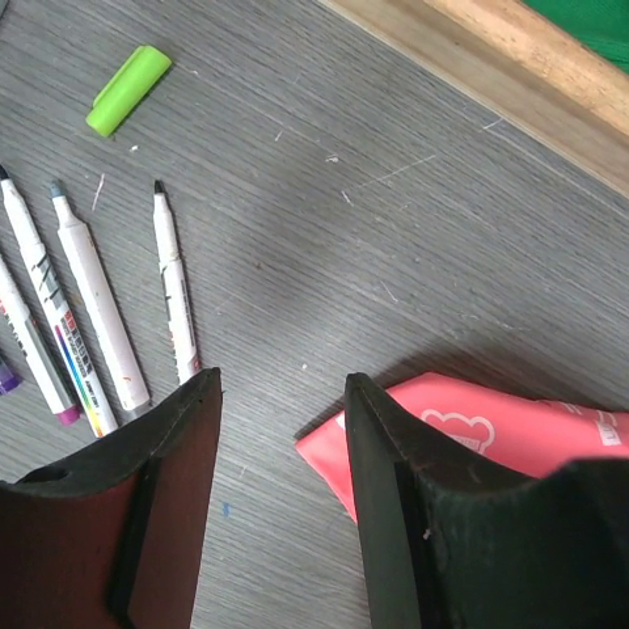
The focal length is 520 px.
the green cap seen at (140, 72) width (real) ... 1.4 centimetres
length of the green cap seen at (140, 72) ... 4.1 centimetres
